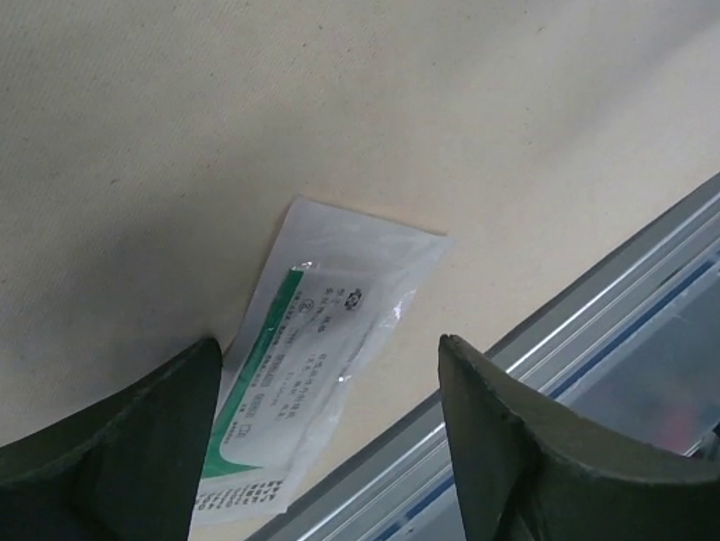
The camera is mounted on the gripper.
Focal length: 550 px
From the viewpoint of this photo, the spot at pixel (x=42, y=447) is 7.8 cm away.
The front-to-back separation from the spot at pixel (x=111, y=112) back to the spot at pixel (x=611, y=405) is 27.6 cm.
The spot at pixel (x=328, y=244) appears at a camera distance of 14.4 cm.
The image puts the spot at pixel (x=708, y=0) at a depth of 16.7 cm.
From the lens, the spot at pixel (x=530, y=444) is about 7.9 cm away.
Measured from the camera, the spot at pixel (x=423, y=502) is 29.3 cm away.
